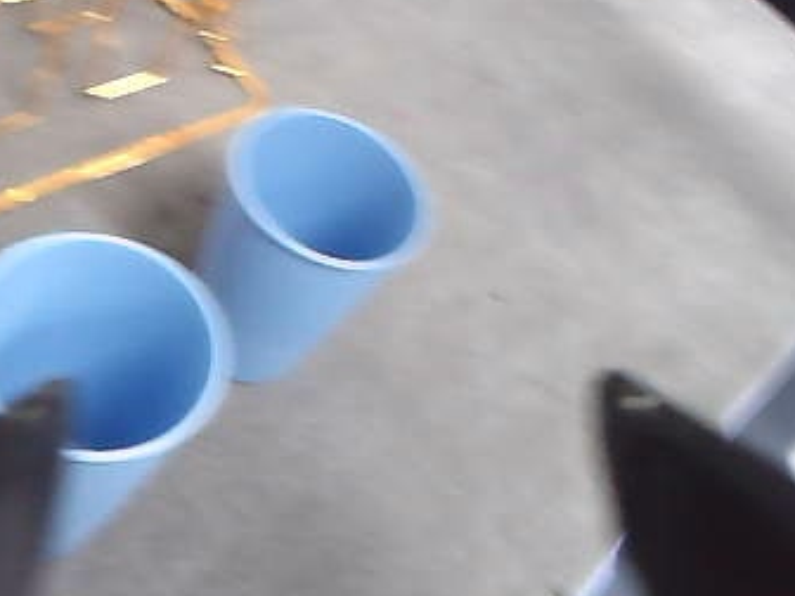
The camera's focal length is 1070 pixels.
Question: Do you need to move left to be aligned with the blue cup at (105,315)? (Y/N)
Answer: Y

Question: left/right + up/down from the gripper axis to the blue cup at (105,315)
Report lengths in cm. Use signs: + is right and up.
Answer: -8.2, -10.4

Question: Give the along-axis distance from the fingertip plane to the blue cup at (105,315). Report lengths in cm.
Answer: 23.1

